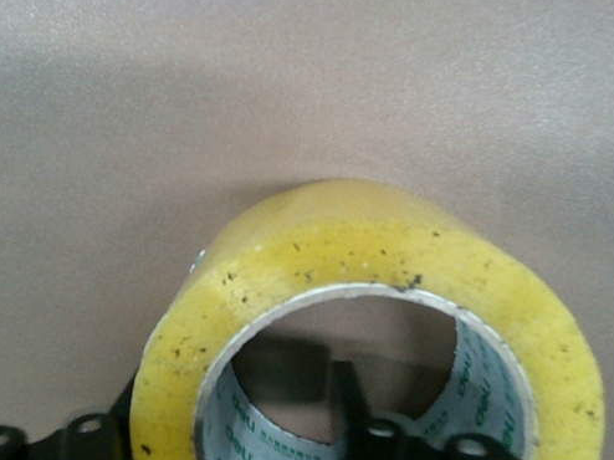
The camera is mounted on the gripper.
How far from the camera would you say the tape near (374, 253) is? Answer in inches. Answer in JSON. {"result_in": 3.8}
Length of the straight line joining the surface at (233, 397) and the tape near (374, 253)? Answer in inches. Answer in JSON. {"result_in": 3.1}
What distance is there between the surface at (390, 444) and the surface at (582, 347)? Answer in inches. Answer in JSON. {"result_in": 1.9}
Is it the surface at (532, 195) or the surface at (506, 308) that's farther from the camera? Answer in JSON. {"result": "surface at (532, 195)"}
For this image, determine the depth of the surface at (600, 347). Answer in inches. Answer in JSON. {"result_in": 6.3}
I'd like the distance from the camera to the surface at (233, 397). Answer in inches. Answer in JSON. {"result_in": 5.9}
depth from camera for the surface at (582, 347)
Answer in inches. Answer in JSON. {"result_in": 4.3}
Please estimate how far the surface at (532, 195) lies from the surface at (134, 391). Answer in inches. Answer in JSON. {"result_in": 4.8}
